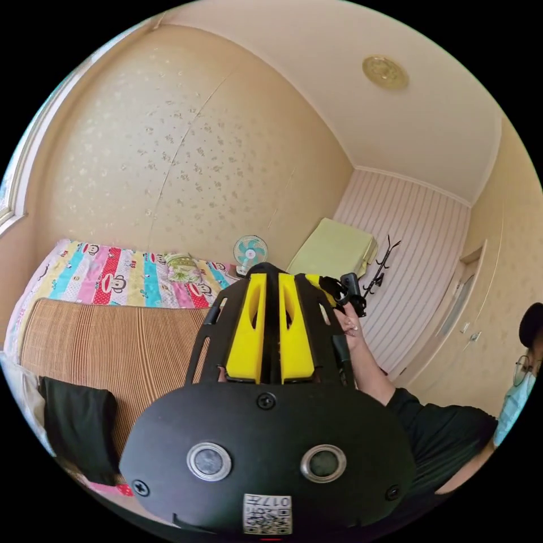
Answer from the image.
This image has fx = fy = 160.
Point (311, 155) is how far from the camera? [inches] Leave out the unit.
68.0
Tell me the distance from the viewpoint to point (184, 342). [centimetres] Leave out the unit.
70.6
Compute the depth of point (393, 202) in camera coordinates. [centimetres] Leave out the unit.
196.0
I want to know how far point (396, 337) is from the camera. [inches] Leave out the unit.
74.0
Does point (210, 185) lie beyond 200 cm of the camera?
No.
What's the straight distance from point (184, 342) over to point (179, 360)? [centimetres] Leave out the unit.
11.2
